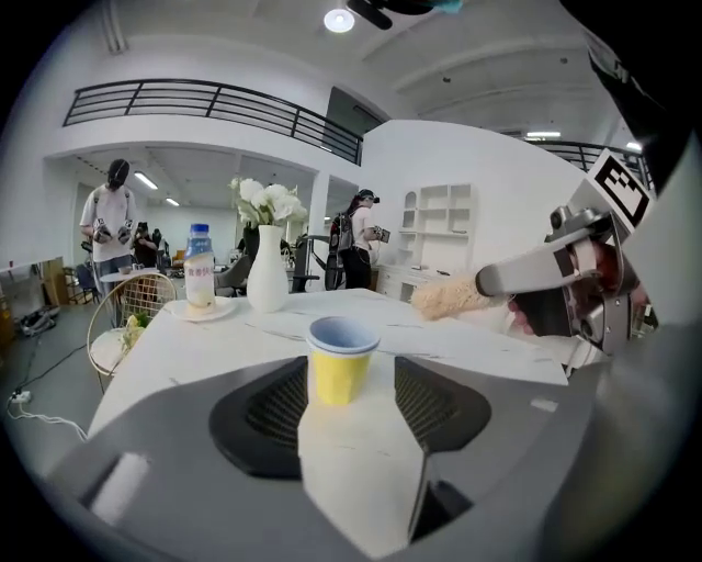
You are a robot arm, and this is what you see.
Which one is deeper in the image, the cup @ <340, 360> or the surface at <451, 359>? The surface at <451, 359>
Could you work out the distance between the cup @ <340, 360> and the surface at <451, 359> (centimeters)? About 22.8 cm
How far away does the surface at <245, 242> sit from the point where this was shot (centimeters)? About 86.6 cm
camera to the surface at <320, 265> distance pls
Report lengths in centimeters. About 208.8 cm
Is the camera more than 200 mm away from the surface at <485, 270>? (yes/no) No
